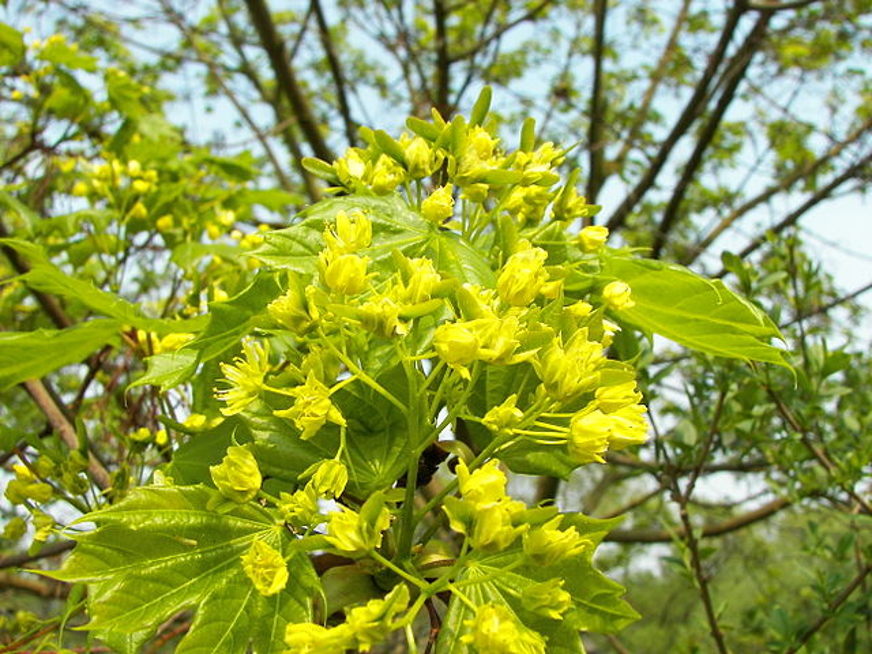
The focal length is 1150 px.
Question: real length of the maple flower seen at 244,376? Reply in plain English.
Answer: About 0.5 inches.

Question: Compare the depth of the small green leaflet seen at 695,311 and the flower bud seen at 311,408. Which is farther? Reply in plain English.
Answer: Looks like the small green leaflet.

